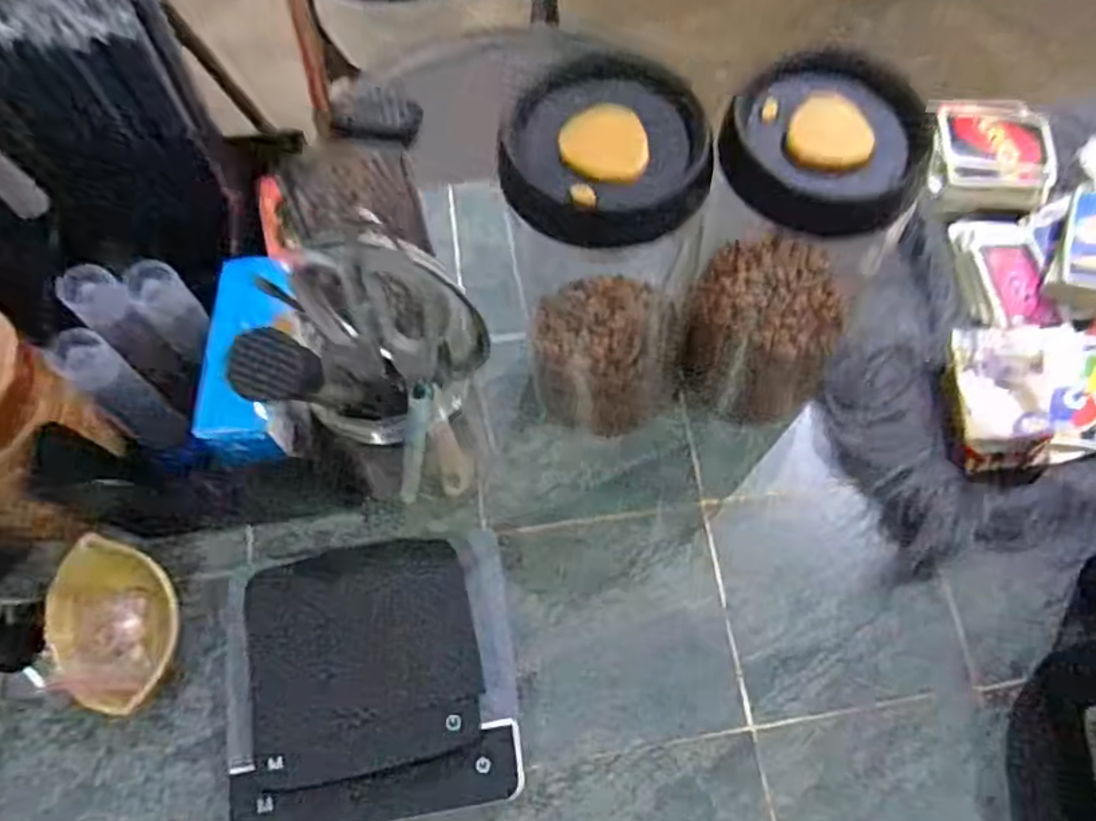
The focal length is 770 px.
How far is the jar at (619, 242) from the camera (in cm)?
45.5
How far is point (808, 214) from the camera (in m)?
0.416
